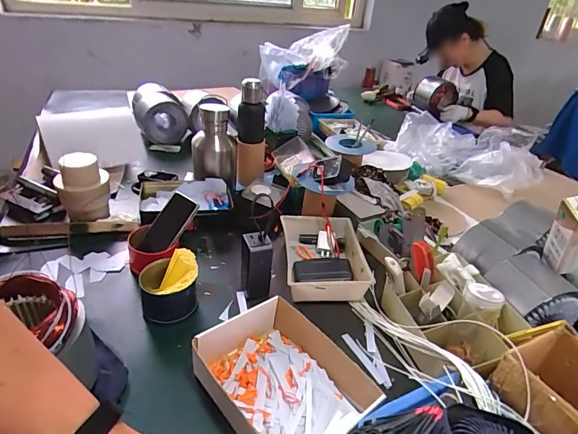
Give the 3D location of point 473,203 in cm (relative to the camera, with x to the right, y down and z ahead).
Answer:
(60.8, -4.5, 125.5)

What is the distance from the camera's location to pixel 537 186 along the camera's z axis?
4.110 ft

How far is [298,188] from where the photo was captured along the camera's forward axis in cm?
101.1

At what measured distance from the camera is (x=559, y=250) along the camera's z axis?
2.293 feet

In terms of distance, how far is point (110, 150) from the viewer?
120.4cm

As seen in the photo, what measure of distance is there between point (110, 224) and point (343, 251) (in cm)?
55.3

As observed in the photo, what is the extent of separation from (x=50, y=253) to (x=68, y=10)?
160.1cm

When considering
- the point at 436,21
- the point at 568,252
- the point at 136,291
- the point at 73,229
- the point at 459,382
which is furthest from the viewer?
the point at 436,21

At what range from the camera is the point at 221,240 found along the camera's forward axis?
0.945 m

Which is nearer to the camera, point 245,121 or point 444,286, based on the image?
point 444,286

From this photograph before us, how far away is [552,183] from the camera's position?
4.115 feet

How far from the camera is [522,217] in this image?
86.8cm

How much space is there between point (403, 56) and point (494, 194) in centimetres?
116.1

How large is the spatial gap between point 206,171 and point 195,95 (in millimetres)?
521

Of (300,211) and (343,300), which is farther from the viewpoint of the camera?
(300,211)

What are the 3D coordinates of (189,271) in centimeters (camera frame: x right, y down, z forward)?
(-18.3, 9.9, 69.9)

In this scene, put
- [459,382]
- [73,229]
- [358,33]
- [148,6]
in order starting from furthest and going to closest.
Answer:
[148,6] → [358,33] → [73,229] → [459,382]

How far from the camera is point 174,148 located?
52.31 inches

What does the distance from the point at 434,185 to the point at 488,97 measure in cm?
88.1

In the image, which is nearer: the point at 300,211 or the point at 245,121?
the point at 300,211

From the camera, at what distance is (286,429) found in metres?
0.533

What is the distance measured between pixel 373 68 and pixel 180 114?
4.668 ft

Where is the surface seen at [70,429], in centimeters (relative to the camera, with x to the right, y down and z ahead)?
(-17.9, 17.4, 31.2)
